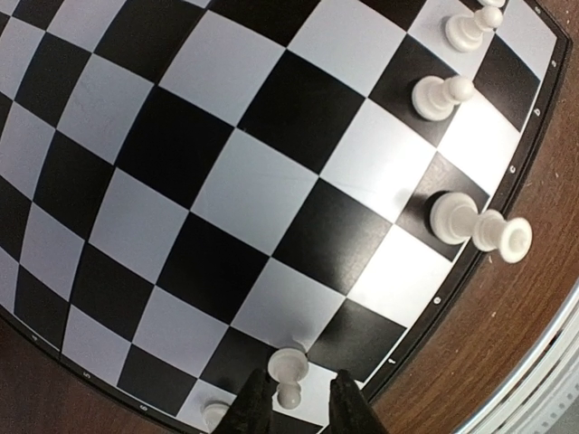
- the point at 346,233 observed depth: 103 mm
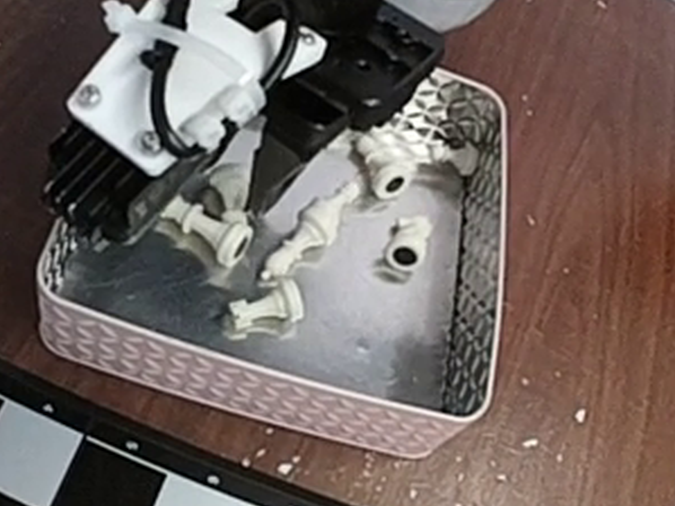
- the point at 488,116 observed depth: 359 mm
